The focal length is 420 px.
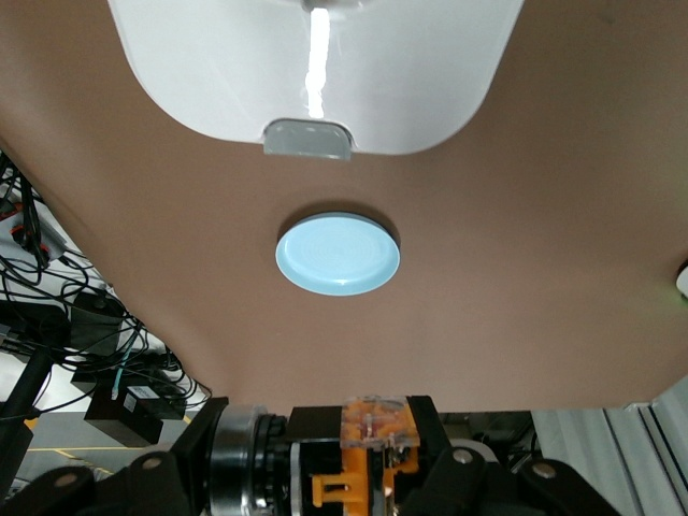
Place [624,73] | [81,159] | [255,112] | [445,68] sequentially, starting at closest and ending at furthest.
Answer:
[445,68]
[255,112]
[624,73]
[81,159]

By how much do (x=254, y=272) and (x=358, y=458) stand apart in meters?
0.582

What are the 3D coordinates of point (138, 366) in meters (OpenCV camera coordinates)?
(-0.458, 0.234, 0.910)

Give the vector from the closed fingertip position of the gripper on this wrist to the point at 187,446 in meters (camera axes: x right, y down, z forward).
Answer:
(-0.035, -0.006, -0.044)

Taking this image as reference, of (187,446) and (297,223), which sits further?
(297,223)

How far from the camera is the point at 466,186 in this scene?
20.96 inches

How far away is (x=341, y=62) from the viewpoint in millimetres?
261

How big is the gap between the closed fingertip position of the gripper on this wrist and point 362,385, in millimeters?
898

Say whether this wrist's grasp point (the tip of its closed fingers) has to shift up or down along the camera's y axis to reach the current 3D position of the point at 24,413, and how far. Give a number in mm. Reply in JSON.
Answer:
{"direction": "down", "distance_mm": 219}

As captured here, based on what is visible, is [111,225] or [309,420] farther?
[111,225]

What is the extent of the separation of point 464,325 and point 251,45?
668mm

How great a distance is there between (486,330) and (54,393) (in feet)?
3.354

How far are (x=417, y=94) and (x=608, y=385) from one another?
3.412 ft

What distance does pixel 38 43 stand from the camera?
0.396 m

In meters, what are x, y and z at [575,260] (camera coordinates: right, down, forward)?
(0.358, 0.001, 0.645)

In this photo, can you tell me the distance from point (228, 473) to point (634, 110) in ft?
1.730

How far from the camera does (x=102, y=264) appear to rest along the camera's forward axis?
26.18 inches

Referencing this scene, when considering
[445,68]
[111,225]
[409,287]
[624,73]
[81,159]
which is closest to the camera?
[445,68]

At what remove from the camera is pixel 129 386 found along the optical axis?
0.971 meters

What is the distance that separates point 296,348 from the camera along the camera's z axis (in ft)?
2.885

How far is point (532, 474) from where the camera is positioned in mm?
101

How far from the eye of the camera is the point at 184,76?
0.882ft

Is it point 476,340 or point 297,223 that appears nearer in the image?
point 297,223

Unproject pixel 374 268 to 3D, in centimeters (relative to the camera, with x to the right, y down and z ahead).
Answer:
(4.5, 1.3, 65.6)

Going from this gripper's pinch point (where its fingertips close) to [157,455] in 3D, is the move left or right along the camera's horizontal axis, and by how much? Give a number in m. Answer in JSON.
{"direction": "left", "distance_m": 0.041}

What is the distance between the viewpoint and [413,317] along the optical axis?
2.558ft

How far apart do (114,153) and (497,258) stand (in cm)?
54.8
